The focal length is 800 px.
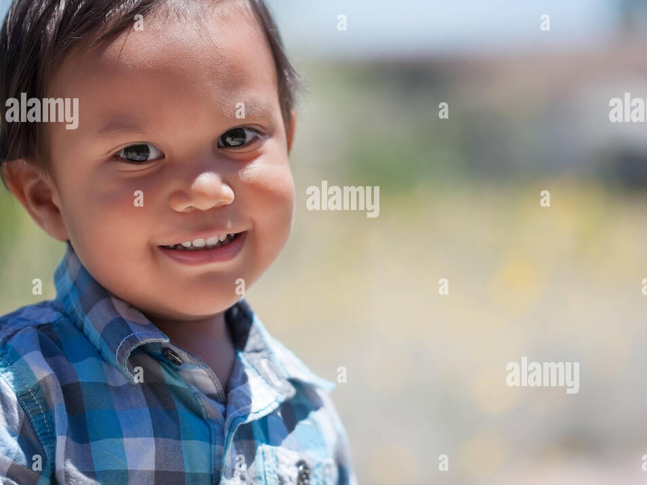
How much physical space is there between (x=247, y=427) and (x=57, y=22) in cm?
61

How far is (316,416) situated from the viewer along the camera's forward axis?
125cm

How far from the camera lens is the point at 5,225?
2.60 metres

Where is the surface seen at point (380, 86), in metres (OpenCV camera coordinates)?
(0.58, -1.59, 8.15)

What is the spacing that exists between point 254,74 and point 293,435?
0.53m

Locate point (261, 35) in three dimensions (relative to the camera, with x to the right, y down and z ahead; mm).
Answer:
(-90, -303, 1172)

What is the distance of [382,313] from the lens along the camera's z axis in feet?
11.6

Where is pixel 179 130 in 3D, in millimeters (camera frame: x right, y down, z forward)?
(-183, -143, 1026)

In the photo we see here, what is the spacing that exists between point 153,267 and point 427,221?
12.4ft

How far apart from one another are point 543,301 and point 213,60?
294 cm

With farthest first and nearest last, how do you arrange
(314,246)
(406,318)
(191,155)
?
(314,246)
(406,318)
(191,155)

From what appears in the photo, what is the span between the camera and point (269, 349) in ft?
4.16

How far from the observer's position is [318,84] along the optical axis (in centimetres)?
562

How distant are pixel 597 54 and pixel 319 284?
6197 mm

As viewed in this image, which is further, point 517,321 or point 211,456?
point 517,321

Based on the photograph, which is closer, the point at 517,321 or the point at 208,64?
the point at 208,64

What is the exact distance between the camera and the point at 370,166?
19.4ft

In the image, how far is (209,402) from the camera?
3.59 feet

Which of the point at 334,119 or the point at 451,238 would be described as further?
the point at 334,119

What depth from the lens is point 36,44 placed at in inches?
43.2

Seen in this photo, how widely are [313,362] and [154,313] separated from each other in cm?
215

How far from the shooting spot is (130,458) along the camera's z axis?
3.31ft

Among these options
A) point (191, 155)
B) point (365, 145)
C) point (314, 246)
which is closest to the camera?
point (191, 155)
